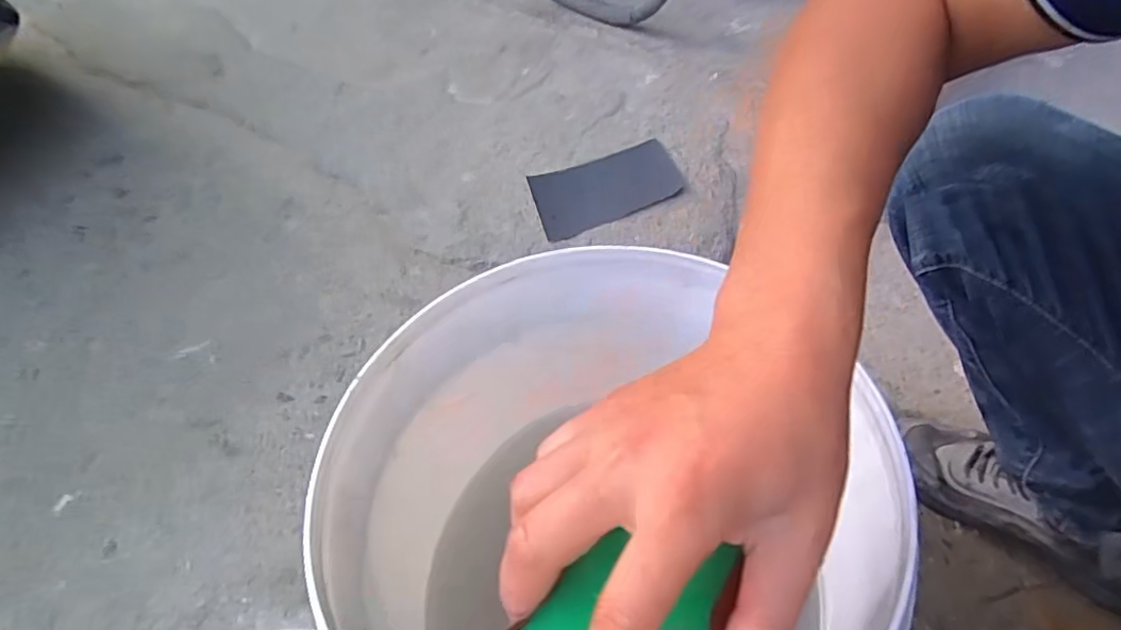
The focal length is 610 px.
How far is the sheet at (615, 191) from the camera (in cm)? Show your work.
Opposite edges: (536, 212), (677, 165)
True span ≈ 24.1 cm
Apparent span = sqrt((677 - 536)^2 + (212 - 165)^2) = 149 px
Depth = focal length * true span / apparent span = 610 * 24.1 / 149 = 98.7 cm
